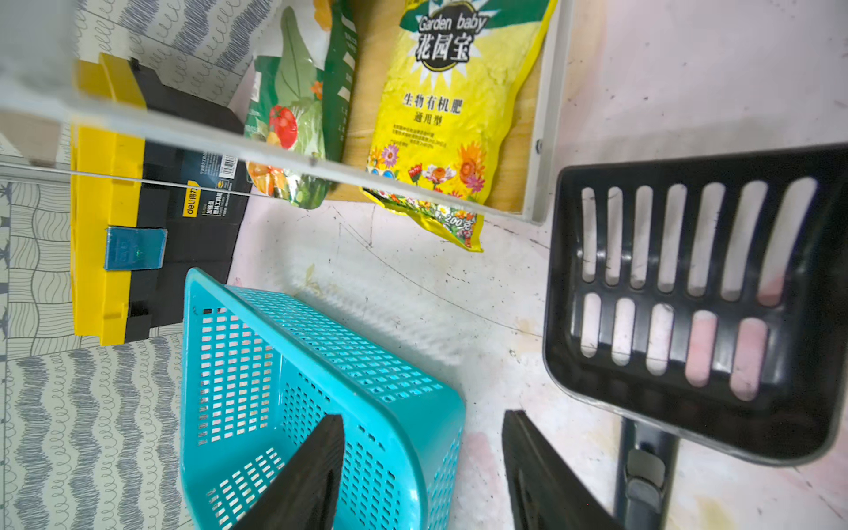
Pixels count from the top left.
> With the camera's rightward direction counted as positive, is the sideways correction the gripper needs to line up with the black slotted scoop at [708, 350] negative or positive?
Positive.
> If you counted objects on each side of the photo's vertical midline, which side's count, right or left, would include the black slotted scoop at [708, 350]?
Right.
